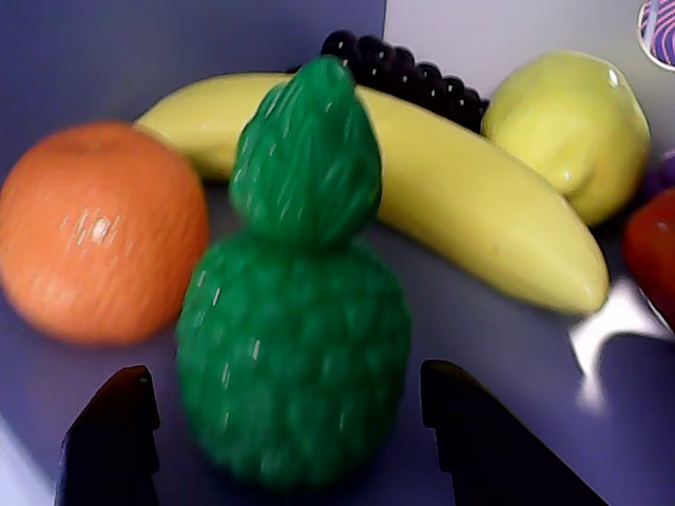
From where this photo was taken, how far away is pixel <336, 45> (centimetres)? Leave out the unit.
26.0
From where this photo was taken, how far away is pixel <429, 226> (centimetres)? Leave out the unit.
19.3
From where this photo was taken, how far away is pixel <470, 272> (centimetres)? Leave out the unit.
19.5
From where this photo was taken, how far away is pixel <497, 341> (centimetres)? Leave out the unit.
18.3
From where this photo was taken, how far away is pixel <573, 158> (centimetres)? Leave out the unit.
20.1
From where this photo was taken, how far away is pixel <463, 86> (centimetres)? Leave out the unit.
25.7
